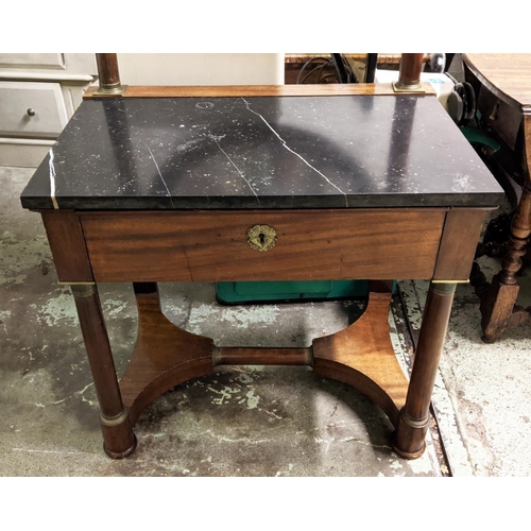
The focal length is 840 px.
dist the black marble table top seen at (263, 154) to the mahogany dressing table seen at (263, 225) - 0.15 m
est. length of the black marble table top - 0.77 m
